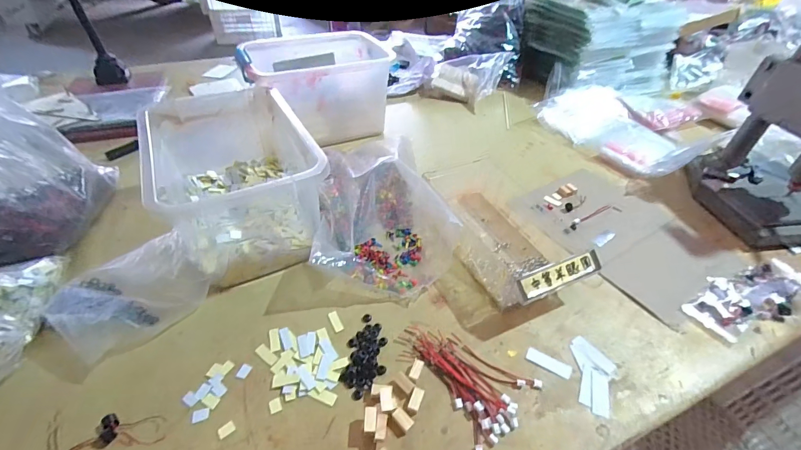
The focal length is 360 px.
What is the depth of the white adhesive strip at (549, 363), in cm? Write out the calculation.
Opposite edges: (526, 352), (571, 374)
Real size: about 5.5 cm
Size in pixels = sqrt((571 - 526)^2 + (374 - 352)^2) = 50 px
Distance from the camera = focal length * real size / size in pixels = 360 * 5.5 / 50 = 39.6 cm
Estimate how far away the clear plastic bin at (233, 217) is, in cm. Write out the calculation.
Opposite edges: (230, 91), (230, 287)
Real size: about 27.5 cm
Size in pixels = 287 - 91 = 196 px
Distance from the camera = focal length * real size / size in pixels = 360 * 27.5 / 196 = 50.5 cm
